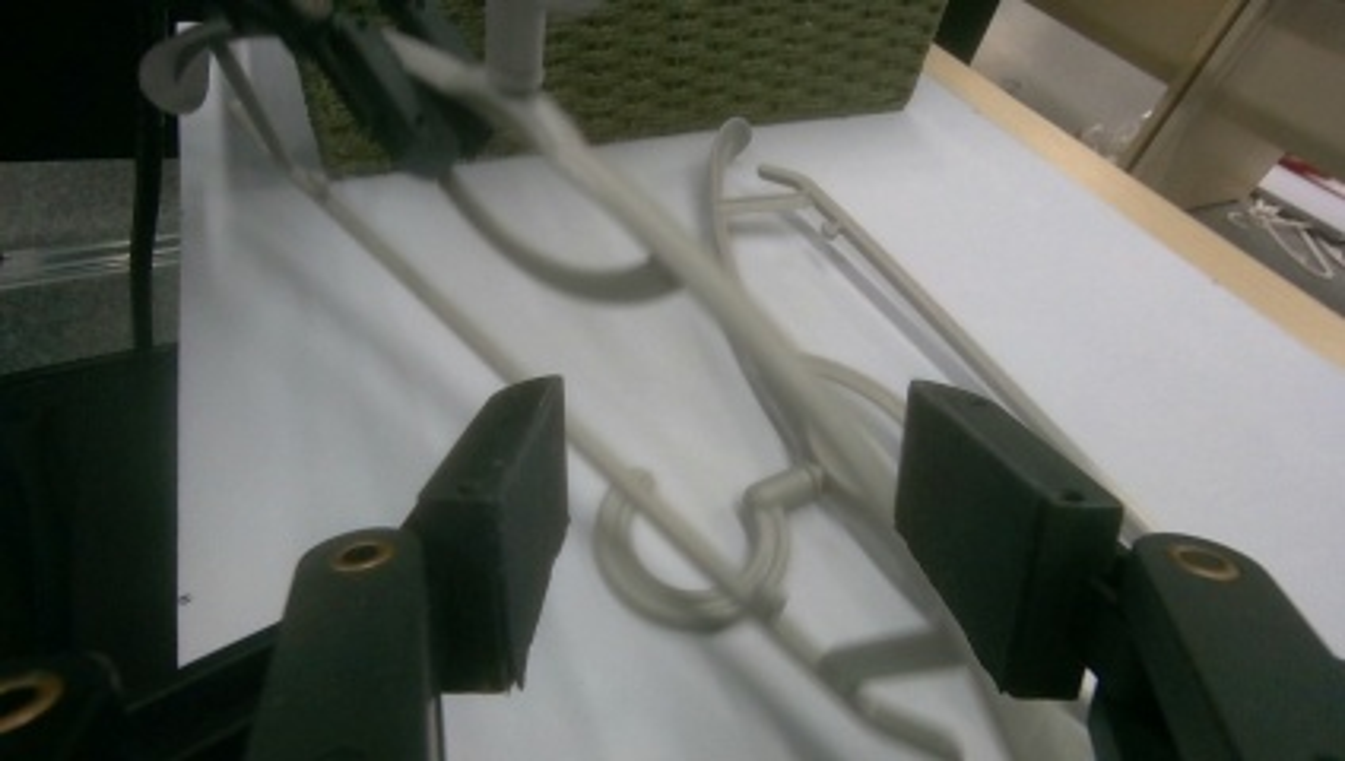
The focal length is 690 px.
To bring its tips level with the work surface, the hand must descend 12 cm.
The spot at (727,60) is 4 cm above the work surface.
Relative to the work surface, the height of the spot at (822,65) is 4 cm.
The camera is 21 cm above the work surface.
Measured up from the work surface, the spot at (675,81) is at 3 cm.
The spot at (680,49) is 5 cm above the work surface.
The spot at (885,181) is 0 cm above the work surface.
